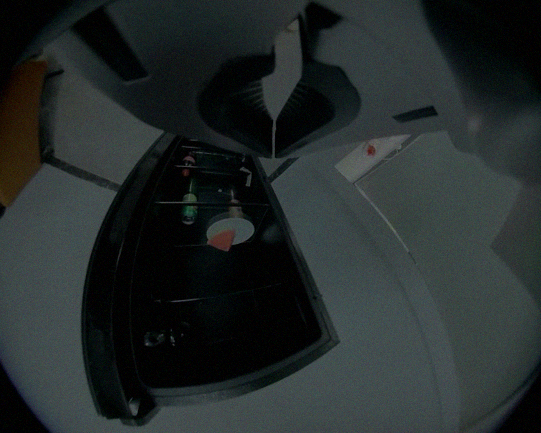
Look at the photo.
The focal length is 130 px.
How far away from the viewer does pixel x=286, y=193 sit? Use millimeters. 918
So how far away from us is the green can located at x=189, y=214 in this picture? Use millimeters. 445
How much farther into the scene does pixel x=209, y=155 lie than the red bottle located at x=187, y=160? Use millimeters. 201
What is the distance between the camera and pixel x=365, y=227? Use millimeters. 543
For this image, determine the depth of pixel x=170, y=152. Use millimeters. 376
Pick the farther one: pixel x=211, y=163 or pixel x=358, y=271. pixel x=211, y=163
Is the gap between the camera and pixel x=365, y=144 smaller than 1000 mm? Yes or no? Yes
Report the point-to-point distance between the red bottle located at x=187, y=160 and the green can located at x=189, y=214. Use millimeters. 239
